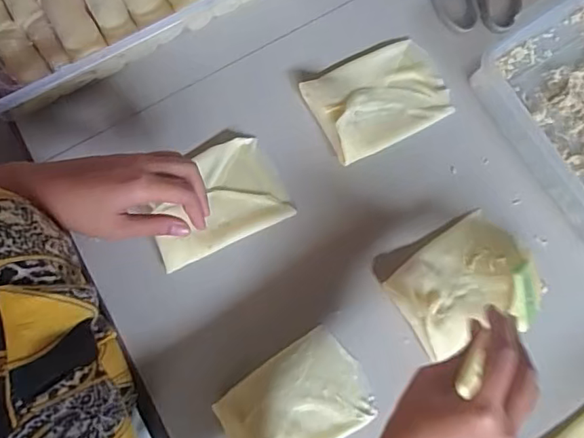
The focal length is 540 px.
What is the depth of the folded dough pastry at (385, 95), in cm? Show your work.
Endpoints: (318, 126), (437, 67)
Actual size: about 13.0 cm
Size in the image = sqrt((437 - 318)^2 + (126 - 67)^2) = 133 px
Depth = focal length * actual size / size in the image = 540 * 13.0 / 133 = 52.8 cm
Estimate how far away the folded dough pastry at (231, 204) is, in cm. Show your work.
Endpoints: (155, 242), (280, 183)
Actual size: about 13.2 cm
Size in the image = sqrt((280 - 155)^2 + (242 - 183)^2) = 138 px
Depth = focal length * actual size / size in the image = 540 * 13.2 / 138 = 51.7 cm
